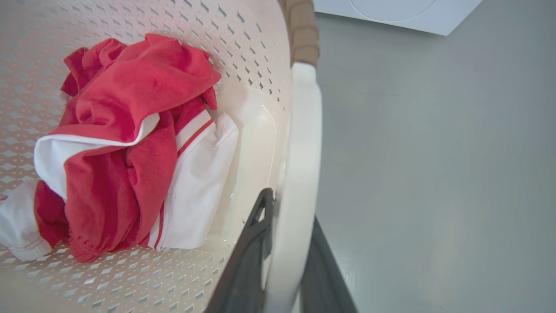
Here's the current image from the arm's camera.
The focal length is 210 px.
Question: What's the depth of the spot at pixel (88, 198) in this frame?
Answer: 15.0 centimeters

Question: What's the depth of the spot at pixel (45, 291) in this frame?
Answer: 14.2 centimeters

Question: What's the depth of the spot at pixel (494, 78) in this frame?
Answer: 19.5 centimeters

